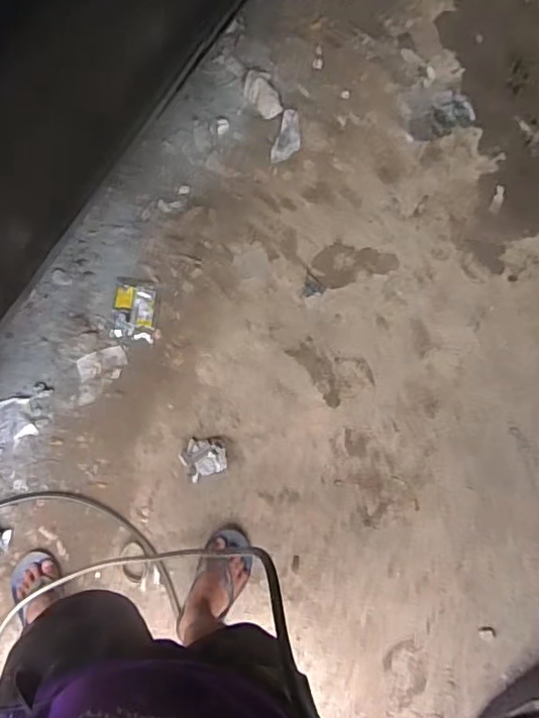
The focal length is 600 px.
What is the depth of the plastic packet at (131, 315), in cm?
155.3
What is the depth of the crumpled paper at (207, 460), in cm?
147.2
